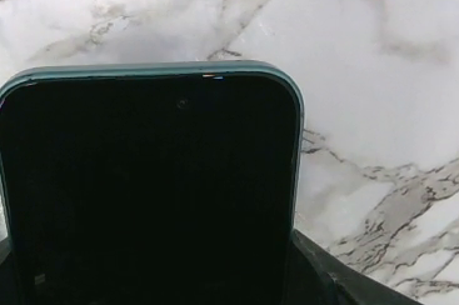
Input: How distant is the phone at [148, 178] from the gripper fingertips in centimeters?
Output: 3.2 centimetres
